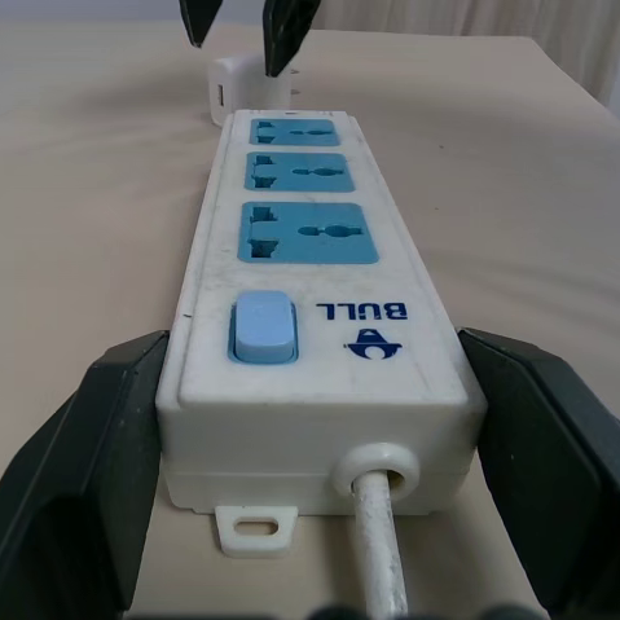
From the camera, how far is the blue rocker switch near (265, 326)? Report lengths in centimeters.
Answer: Roughly 9.2 cm from the viewpoint.
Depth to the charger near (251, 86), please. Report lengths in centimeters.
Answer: Around 28.7 cm.
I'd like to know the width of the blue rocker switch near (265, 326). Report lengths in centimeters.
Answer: Around 1.2 cm, I'd say.
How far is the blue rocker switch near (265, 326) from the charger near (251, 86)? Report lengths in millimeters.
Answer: I get 234 mm.
